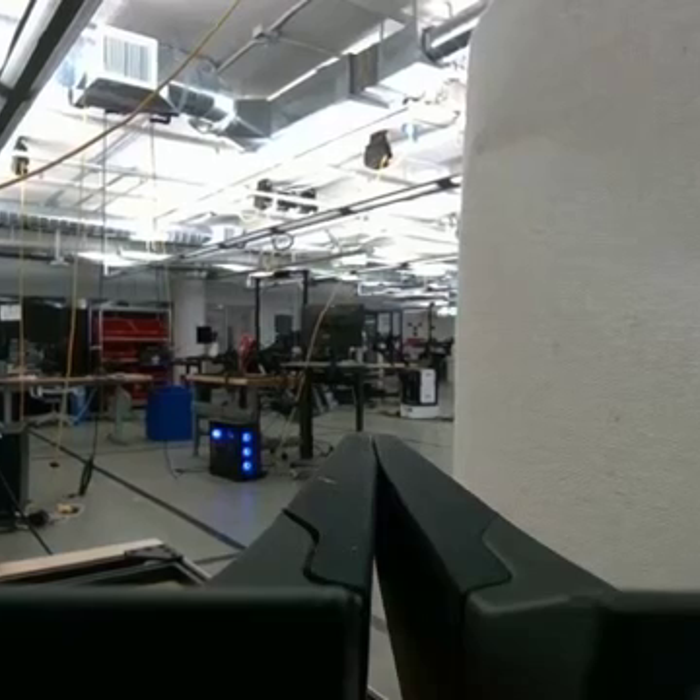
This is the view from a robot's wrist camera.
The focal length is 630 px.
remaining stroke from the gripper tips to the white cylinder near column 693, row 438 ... 1.8 in.
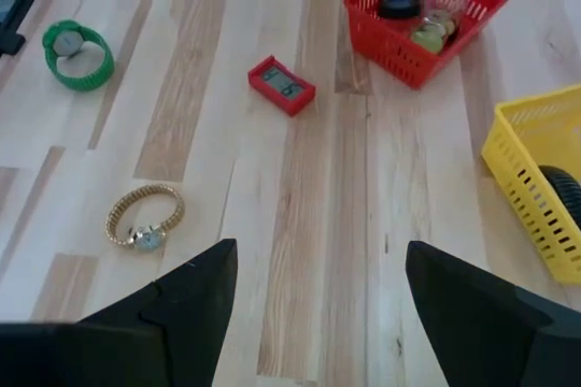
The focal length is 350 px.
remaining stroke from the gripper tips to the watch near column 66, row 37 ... 11.5 in.
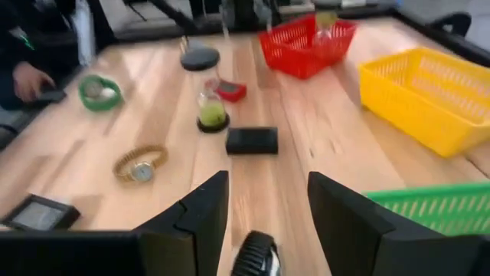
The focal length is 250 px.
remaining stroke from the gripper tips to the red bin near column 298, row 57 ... 12.6 in.
